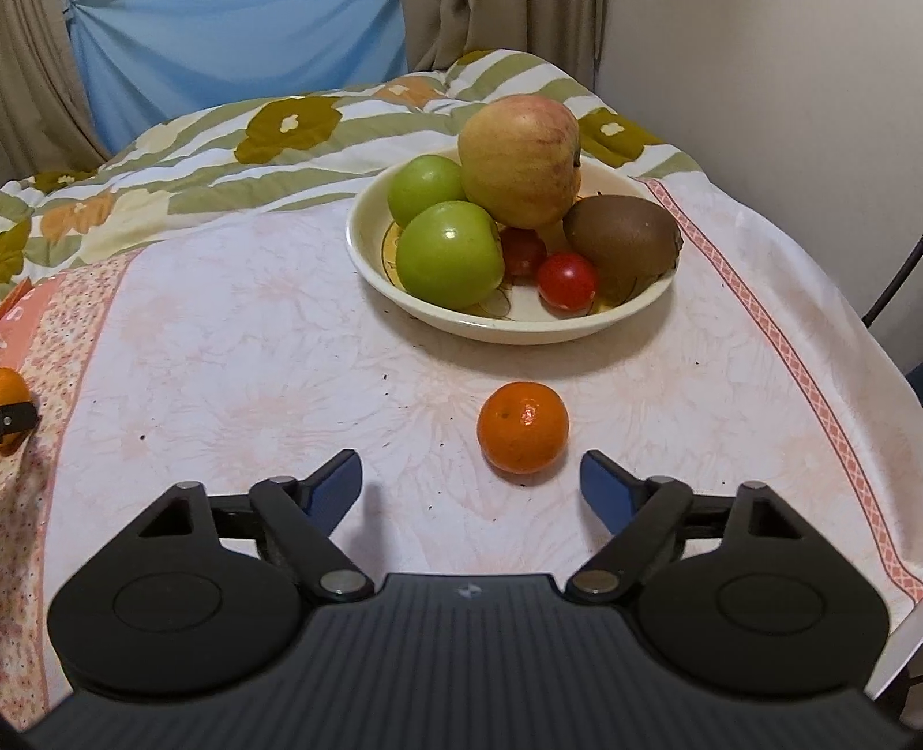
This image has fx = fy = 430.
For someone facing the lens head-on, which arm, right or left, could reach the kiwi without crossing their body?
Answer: Left.
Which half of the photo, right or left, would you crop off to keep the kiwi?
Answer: Left.
